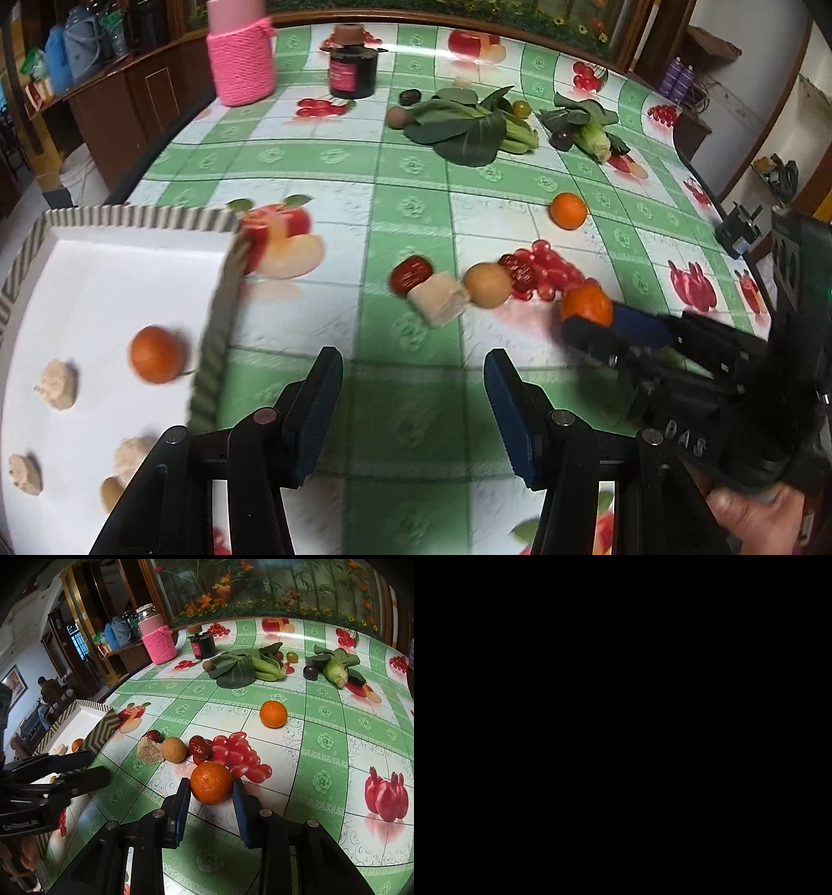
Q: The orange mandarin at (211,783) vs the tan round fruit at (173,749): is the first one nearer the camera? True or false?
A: true
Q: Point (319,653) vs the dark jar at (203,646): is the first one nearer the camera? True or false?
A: true
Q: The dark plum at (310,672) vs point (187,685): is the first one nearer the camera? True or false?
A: true
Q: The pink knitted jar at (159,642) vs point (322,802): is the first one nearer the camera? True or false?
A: false
